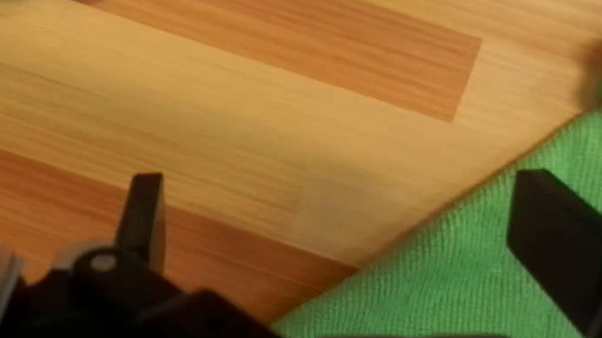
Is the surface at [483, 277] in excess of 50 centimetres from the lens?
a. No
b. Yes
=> a.
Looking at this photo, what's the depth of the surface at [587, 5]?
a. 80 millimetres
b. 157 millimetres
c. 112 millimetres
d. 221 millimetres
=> d.
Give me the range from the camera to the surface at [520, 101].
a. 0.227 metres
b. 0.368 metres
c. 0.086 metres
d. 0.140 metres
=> a.
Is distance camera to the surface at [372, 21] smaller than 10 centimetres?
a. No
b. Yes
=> a.
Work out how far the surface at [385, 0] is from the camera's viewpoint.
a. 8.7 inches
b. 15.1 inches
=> a.
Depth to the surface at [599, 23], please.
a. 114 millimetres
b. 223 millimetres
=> b.
